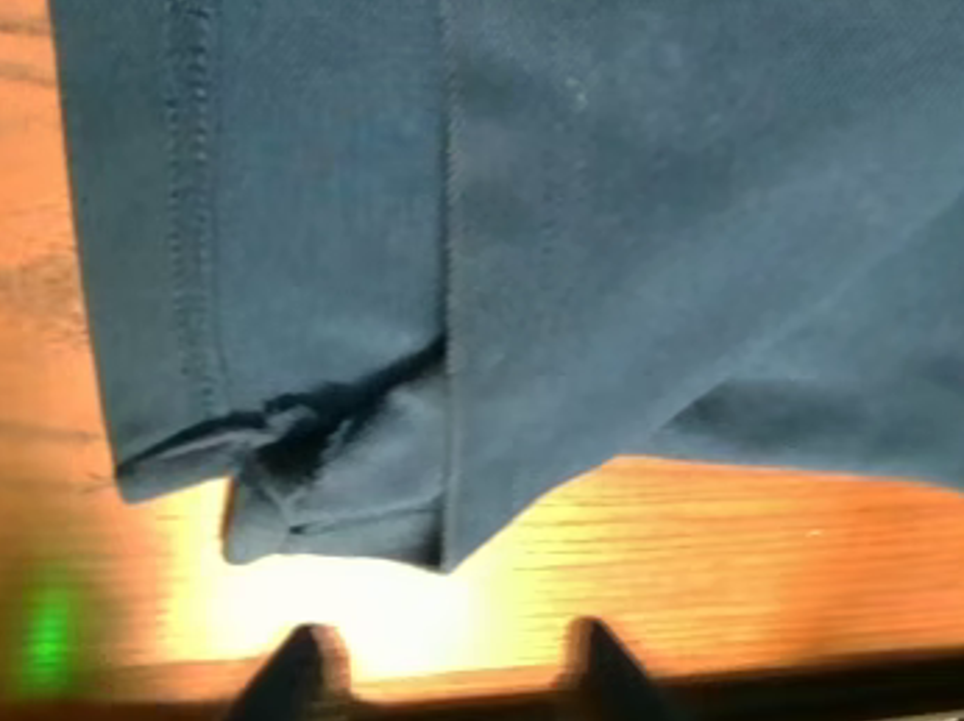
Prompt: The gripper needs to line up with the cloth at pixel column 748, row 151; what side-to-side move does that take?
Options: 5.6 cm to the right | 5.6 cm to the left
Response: 5.6 cm to the right

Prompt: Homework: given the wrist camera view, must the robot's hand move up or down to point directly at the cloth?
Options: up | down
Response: up

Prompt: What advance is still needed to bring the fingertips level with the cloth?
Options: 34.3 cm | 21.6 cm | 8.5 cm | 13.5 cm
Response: 8.5 cm

